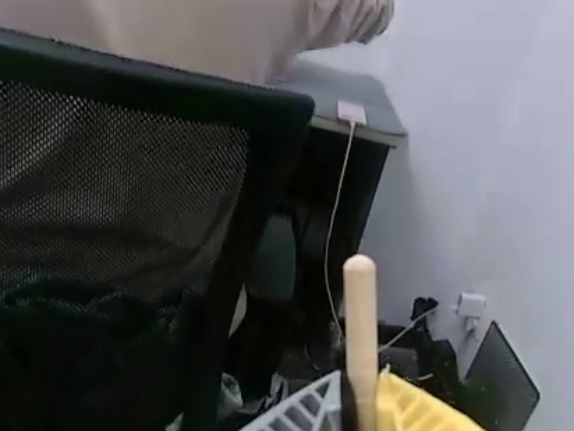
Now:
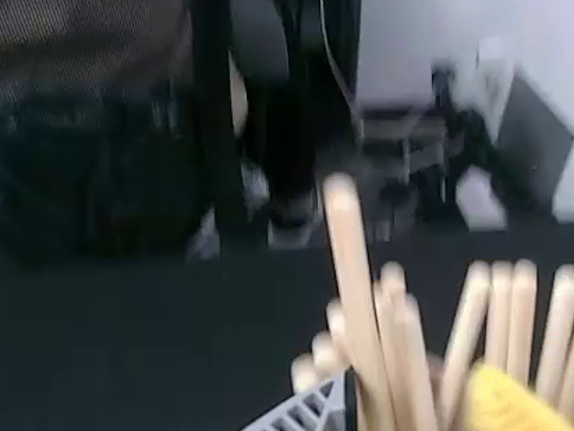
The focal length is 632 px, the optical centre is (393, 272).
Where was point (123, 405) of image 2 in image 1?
out of view
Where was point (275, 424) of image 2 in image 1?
on the gripper
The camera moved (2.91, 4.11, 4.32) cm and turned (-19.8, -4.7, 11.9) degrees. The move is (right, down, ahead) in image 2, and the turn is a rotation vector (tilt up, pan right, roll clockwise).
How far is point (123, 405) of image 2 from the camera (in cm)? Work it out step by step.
Match in image 1: out of view, so can't triangulate
Depth by eye ≈ 32.3 cm
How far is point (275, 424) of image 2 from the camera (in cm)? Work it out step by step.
Match in image 1: it moves with the camera, so can't triangulate
Depth by eye ≈ 10.8 cm
